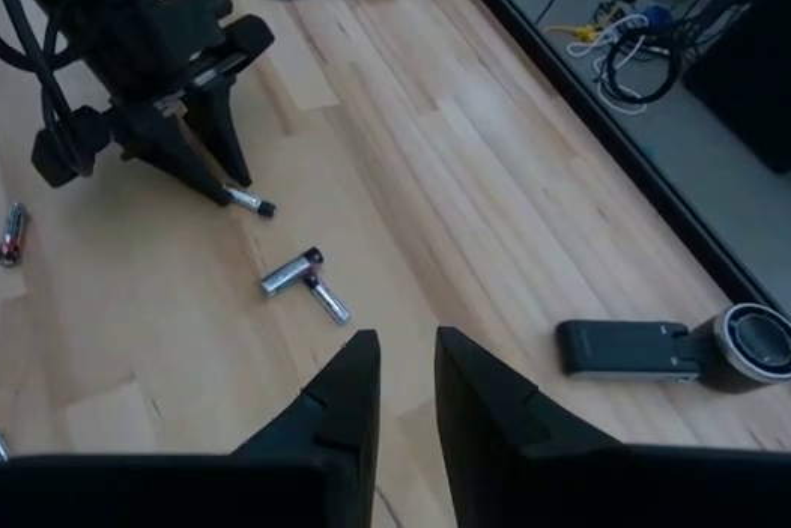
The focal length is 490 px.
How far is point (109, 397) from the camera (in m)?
0.286
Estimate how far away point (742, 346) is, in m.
0.347
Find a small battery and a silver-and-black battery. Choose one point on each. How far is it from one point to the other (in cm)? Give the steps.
Small battery: pixel (9, 248), depth ≈ 30.9 cm
Silver-and-black battery: pixel (283, 277), depth ≈ 33.7 cm
Difference in the image plane ≈ 17.2 cm
Depth difference = 33.7 - 30.9 = 2.8 cm
Distance = √(difference in the image plane² + depth difference²) = √(17.2² + 2.8²) = 17.4 cm
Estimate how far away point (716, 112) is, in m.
2.098
